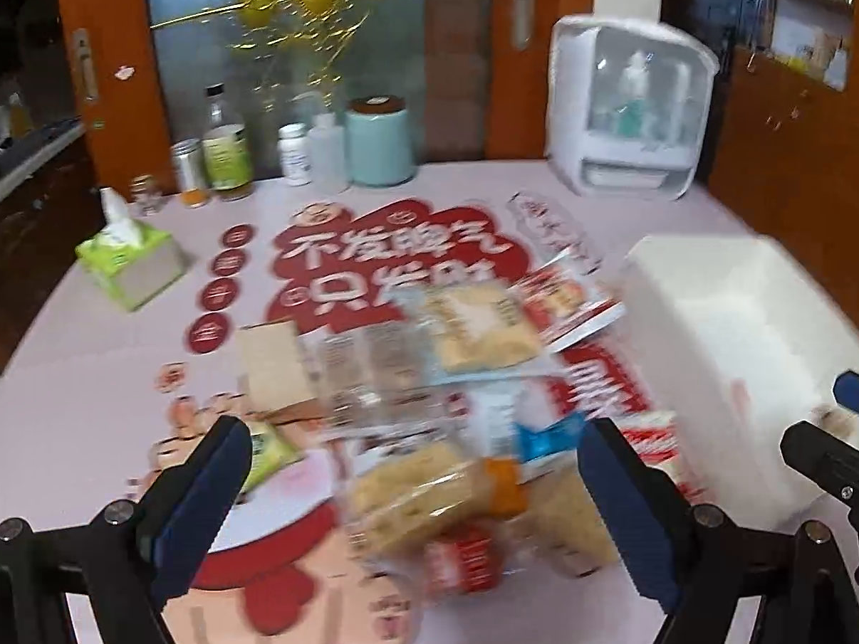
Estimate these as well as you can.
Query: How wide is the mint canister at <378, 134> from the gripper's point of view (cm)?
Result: 10.1 cm.
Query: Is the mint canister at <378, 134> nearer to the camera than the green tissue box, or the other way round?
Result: The green tissue box.
